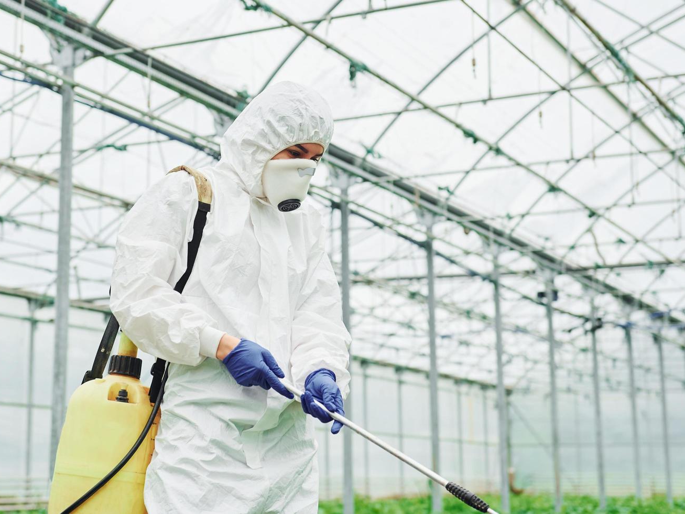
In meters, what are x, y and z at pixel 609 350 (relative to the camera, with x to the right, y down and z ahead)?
(7.27, 2.54, 26.72)

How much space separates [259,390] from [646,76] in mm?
10897

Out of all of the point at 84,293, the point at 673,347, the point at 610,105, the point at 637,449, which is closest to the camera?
the point at 610,105

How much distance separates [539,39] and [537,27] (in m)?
0.18

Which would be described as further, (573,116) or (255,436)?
(573,116)

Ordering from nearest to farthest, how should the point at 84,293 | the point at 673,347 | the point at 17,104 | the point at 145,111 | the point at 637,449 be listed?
the point at 145,111 → the point at 17,104 → the point at 84,293 → the point at 637,449 → the point at 673,347

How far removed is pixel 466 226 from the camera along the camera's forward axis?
13997 millimetres

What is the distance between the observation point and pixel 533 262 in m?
18.0

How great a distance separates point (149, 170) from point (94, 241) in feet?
7.71

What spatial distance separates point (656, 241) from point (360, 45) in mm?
8142

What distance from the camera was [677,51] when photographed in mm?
11832

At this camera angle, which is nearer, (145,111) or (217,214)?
(217,214)

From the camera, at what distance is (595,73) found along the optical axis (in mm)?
12411

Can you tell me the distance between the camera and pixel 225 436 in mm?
2214

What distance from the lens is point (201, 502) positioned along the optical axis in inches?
84.3

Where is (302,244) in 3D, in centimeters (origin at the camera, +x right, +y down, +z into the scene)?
(-11, -3, 265)

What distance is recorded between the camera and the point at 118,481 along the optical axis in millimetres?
2205

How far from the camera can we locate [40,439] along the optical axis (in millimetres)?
15929

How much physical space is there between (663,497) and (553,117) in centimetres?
1393

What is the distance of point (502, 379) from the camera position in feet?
48.8

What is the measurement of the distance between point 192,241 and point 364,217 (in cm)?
1047

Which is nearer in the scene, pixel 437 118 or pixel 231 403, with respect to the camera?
pixel 231 403

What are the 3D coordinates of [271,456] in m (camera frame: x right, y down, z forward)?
(-0.17, 0.47, 2.32)
